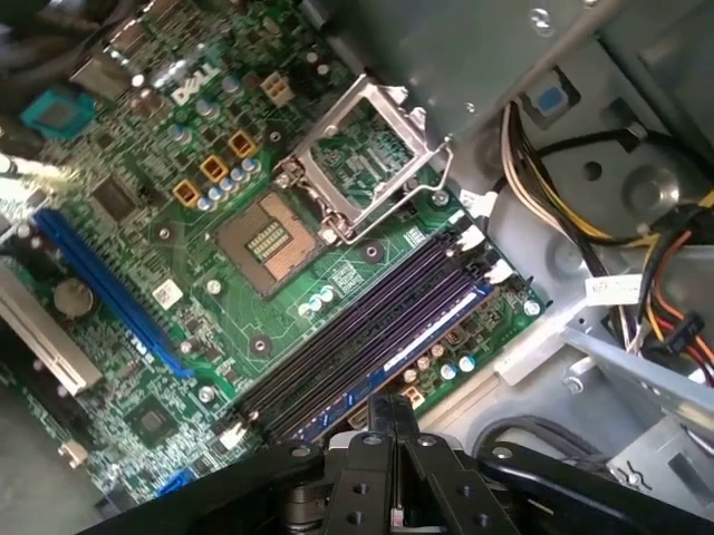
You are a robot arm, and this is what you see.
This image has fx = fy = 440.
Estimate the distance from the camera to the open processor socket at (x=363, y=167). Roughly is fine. Roughly 0.22 metres.
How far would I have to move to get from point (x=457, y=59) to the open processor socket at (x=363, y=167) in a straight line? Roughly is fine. Roughly 0.09 metres.
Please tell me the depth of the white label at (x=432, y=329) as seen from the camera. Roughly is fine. Roughly 0.20 metres.
